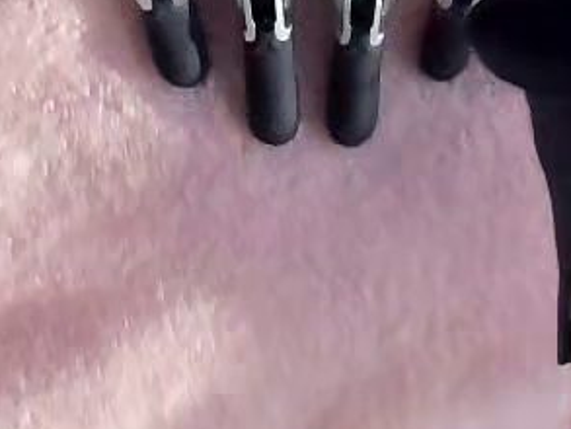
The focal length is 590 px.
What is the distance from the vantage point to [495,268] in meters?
0.155

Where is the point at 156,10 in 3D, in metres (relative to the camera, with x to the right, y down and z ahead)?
(-0.030, -0.048, 0.139)

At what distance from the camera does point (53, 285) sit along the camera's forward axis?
15.3 cm

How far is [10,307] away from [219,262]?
46mm

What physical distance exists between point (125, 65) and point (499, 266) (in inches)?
4.33

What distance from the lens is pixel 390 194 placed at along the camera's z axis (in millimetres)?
163

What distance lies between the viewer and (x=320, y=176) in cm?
16.2

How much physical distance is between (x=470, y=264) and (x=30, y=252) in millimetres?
109

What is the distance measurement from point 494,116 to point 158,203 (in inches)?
3.64

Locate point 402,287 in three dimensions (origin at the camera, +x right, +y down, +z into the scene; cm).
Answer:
(3.2, 2.0, 15.9)

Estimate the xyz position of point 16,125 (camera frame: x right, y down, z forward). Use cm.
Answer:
(-6.1, -2.1, 14.7)

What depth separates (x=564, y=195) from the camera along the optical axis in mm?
66

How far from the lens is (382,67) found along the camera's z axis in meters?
0.155

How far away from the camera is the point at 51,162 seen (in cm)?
15.3

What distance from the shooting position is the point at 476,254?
156mm

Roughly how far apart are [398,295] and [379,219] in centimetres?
2.1

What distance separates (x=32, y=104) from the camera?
14.9cm
